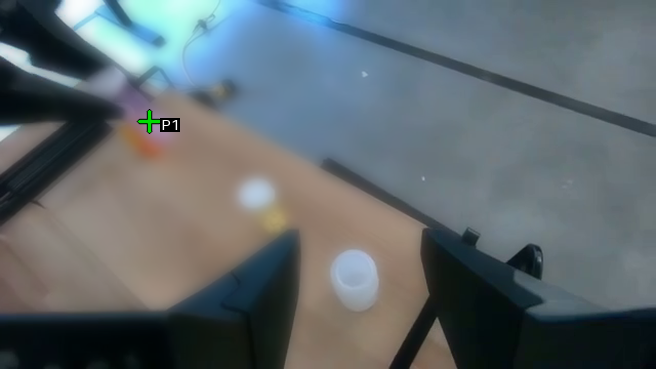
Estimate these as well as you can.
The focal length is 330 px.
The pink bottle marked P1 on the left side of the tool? Yes.
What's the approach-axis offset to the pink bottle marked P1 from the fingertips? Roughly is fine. 168 millimetres ahead.
